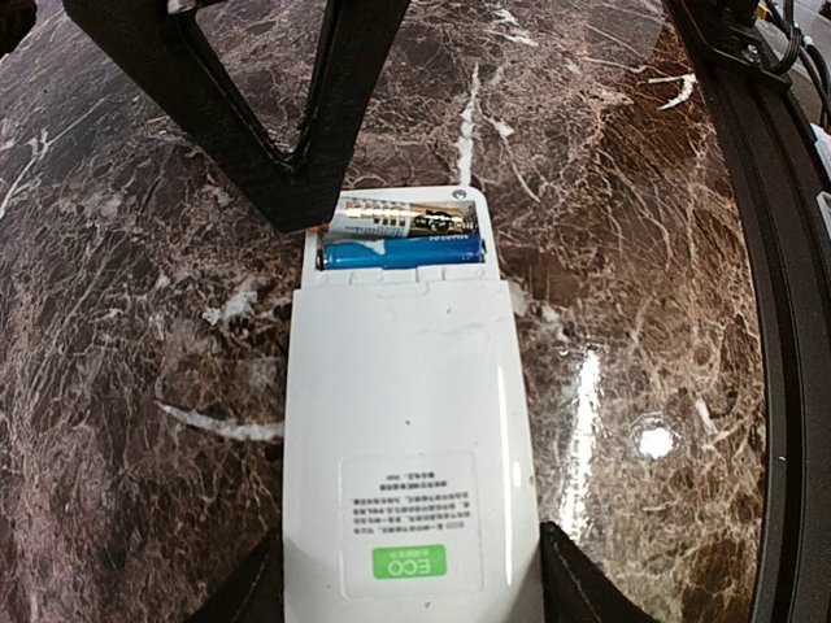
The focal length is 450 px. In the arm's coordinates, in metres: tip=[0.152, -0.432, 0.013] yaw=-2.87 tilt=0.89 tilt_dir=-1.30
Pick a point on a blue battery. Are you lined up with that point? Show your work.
Blue battery: at (394, 253)
Spot straight below the gripper: (415, 549)
Gap right in the image ≈ -0.005 m
Gap up in the image ≈ 0.073 m
Image right, in the arm's axes = (cos(yaw), sin(yaw)) = (cos(-2.87), sin(-2.87)) = (-0.963, -0.268)
Image up, in the arm's axes = (-sin(yaw), cos(yaw)) = (0.268, -0.963)
Move = gap right × image right + gap up × image up = -0.005 × (-0.963, -0.268) + 0.073 × (0.268, -0.963) = (0.024, -0.069) m
New position = tip + move = (0.152, -0.432) + (0.024, -0.069) = (0.176, -0.501) m
Length of the move = √(0.024² + (-0.069)²) = 0.073 m
Lined up (within 0.02 m)? 0.073 ≥ 0.02, so no
